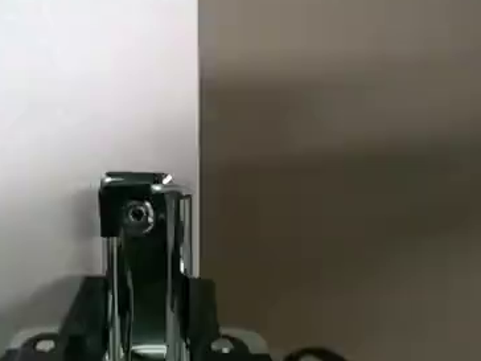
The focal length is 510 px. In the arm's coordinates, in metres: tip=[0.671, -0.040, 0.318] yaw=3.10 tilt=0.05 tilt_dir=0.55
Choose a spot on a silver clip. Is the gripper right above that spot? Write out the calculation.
Silver clip: pixel (147, 323)
Where the gripper would land: (149, 304)
Offset right in the picture: about 0.001 m
Offset up in the picture: about 0.001 m
Picture right, in the arm's axes = (cos(yaw), sin(yaw)) = (cos(3.10), sin(3.10)) = (-0.999, 0.042)
Picture up, in the arm's axes = (-sin(yaw), cos(yaw)) = (-0.042, -0.999)
Move = offset right * picture right + offset up * picture up = 0.001 * (-0.999, 0.042) + 0.001 * (-0.042, -0.999) = (-0.001, -0.001) m
Goal = tip + move = (0.671, -0.040) + (-0.001, -0.001) = (0.670, -0.041) m
Distance to move = sqrt((-0.001)^2 + (-0.001)^2) = 0.001 m
Lined up (within 0.02 m)? 0.001 < 0.02, so yes
